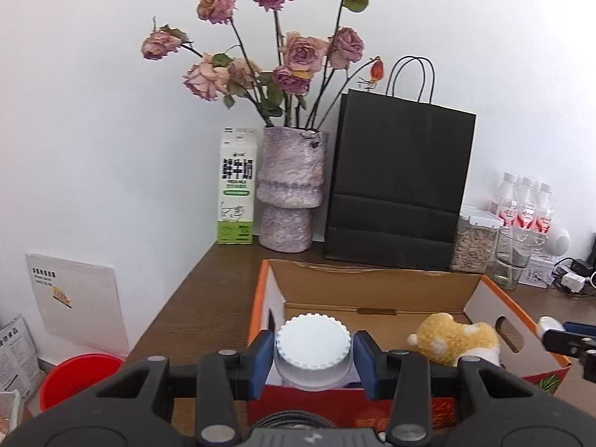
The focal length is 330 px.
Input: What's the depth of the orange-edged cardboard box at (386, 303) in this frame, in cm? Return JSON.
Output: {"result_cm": 46.5}
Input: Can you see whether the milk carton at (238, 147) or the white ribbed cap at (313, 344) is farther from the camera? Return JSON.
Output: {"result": "milk carton"}
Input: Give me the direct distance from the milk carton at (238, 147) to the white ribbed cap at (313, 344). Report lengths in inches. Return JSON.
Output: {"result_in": 21.0}
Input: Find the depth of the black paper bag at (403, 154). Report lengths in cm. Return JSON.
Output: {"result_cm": 57.2}
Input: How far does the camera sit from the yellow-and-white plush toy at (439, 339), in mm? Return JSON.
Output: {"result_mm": 346}
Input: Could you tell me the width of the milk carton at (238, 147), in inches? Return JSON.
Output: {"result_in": 2.7}
